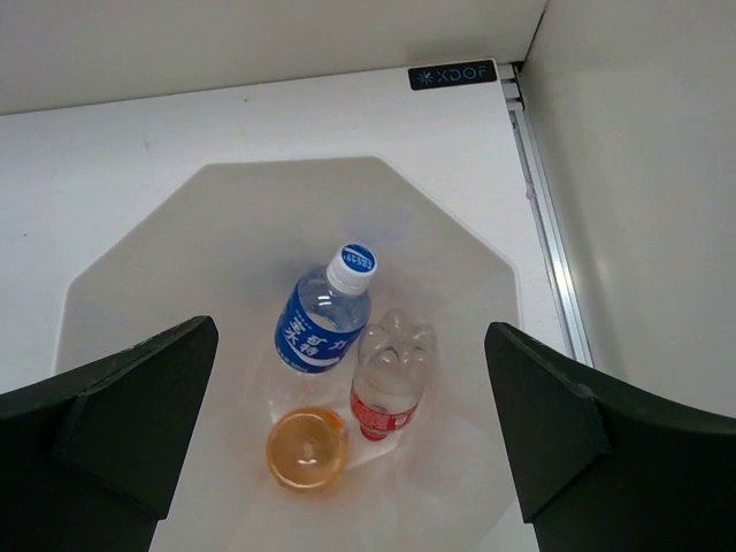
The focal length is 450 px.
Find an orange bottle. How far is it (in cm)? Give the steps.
Position in the image: (307, 450)
Endpoints: (307, 407), (307, 489)
Size in pixels = 489 - 407 = 82 px
Real size ≈ 6.3 cm
Distance from the camera = focal length · real size / size in pixels = 450 · 6.3 / 82 = 34.6 cm
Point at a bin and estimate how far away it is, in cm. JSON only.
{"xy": [197, 266], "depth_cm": 26.4}
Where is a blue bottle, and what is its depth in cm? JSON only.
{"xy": [327, 323], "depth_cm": 31.3}
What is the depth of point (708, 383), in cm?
36.5
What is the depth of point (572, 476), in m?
0.088
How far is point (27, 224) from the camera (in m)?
0.531
